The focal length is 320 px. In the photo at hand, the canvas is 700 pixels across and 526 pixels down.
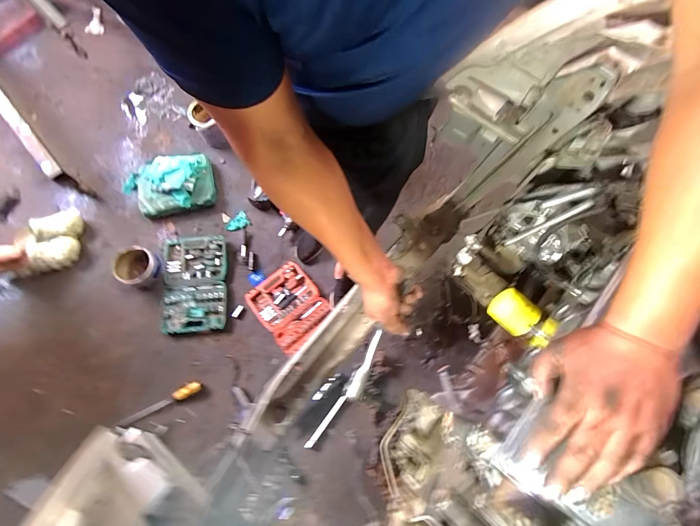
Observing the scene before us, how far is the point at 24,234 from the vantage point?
50.66 inches

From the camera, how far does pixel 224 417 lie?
115.6 centimetres

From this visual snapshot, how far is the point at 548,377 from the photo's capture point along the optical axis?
0.367 m

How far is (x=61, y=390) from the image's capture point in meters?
1.107

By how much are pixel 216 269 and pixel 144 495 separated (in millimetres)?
1048

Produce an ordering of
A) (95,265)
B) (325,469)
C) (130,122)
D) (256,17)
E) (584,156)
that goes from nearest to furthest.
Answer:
(256,17)
(584,156)
(325,469)
(95,265)
(130,122)

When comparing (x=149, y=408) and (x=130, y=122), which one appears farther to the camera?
(x=130, y=122)

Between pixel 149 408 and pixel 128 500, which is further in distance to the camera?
pixel 149 408

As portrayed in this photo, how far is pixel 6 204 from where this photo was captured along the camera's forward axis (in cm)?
146.6

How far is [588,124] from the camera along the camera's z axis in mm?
482

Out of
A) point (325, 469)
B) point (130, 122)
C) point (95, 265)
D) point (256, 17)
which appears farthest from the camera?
point (130, 122)

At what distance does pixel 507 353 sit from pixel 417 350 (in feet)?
2.141

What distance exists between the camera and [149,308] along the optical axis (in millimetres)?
1365

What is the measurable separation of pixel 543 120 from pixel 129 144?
1.771m

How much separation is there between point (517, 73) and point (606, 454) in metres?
0.541

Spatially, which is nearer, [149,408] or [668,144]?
[668,144]

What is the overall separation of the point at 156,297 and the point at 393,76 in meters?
1.404

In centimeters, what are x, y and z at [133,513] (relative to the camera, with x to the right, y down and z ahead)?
(-24.5, 28.4, 36.7)

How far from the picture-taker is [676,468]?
30.0 cm

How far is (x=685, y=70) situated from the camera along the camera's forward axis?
9.33 inches

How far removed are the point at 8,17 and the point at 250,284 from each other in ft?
6.202

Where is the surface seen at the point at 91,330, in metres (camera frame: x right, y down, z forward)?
(-0.954, 0.249, 1.192)

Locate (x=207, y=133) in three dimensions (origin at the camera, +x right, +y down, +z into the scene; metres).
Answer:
(-0.678, -0.613, 1.535)
